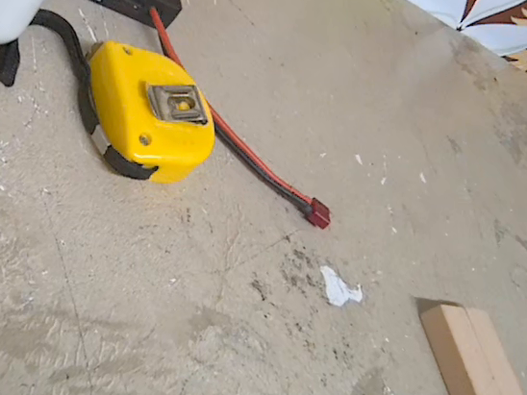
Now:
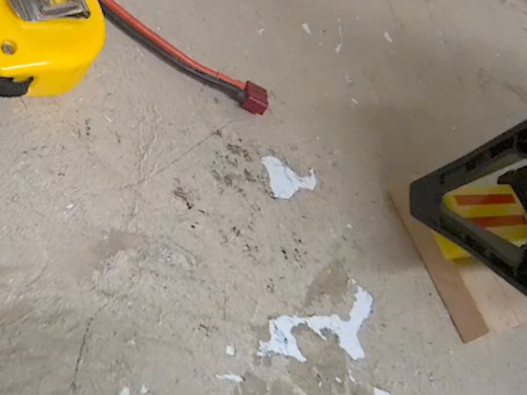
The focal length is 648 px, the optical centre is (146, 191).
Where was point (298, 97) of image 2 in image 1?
[350, 219]
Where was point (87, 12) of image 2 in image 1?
[205, 120]
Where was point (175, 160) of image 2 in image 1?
[253, 256]
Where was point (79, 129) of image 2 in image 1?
[182, 215]
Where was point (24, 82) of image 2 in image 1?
[150, 169]
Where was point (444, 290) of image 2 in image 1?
out of view
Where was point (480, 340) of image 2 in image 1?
out of view
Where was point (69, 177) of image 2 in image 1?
[173, 255]
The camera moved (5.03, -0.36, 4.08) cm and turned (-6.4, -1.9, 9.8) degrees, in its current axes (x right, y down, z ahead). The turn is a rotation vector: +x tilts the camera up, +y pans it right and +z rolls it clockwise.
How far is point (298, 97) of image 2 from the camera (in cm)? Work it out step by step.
In image 1: (350, 219)
Lens distortion: small, but non-square pixels can throw off triangulation
Estimated depth ≈ 32.6 cm
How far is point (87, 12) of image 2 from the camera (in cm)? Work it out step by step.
In image 1: (205, 120)
Lens distortion: small, but non-square pixels can throw off triangulation
Estimated depth ≈ 24.5 cm
